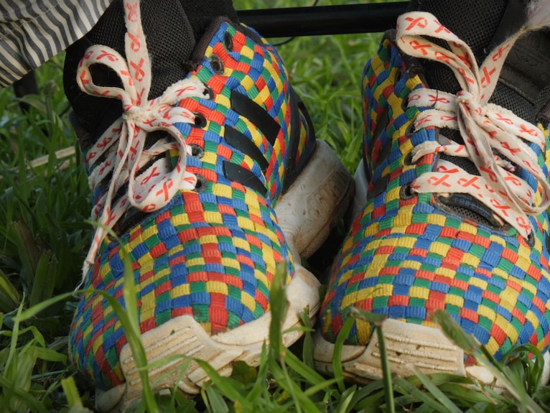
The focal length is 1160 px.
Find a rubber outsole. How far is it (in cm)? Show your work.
Location: (406, 355)
Opposite edges: (314, 351), (548, 366)
Apparent size = √((548 - 314)² + (366 - 351)²) = 234 px
True size ≈ 10.4 cm
Depth = focal length · true size / apparent size = 1160 · 10.4 / 234 = 51.6 cm
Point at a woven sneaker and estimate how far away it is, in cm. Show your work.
Location: (449, 207)
Opposite edges: (423, 370), (449, 6)
Apparent size = √((449 - 423)² + (370 - 6)²) = 365 px
True size ≈ 17.7 cm
Depth = focal length · true size / apparent size = 1160 · 17.7 / 365 = 56.3 cm
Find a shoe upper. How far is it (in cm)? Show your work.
Location: (194, 196)
Opposite edges: (108, 386), (260, 38)
Apparent size = √((260 - 108)² + (386 - 38)²) = 380 px
True size ≈ 18.8 cm
Depth = focal length · true size / apparent size = 1160 · 18.8 / 380 = 57.4 cm
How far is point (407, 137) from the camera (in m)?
0.590
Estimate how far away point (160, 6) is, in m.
0.592
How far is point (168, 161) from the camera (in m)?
0.581
